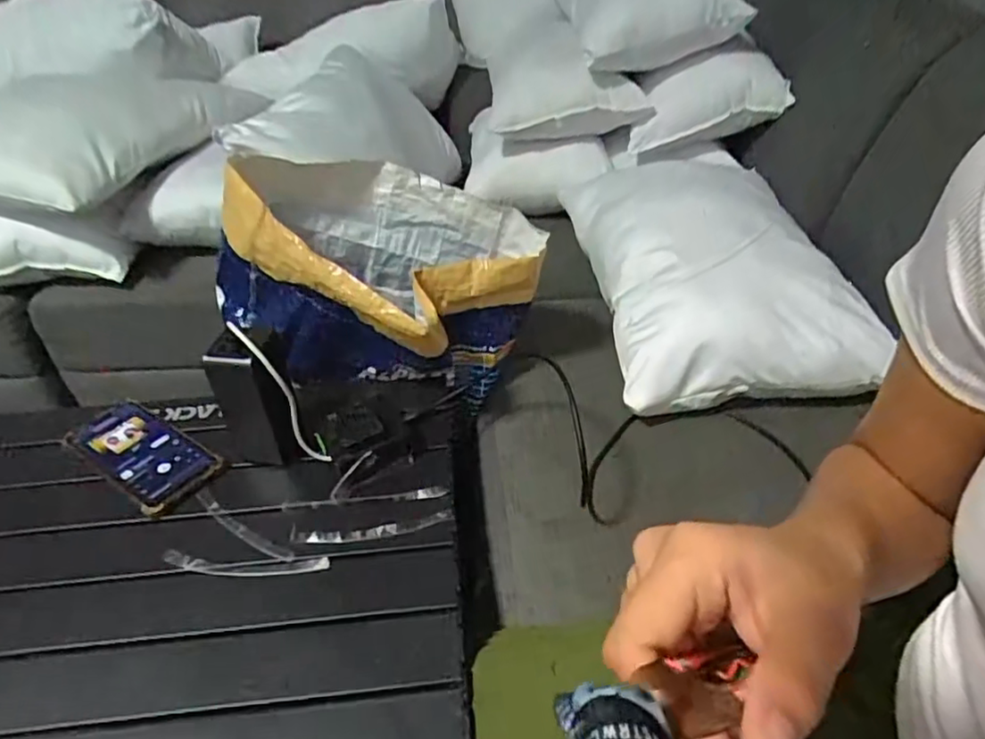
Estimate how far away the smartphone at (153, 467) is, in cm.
61.8
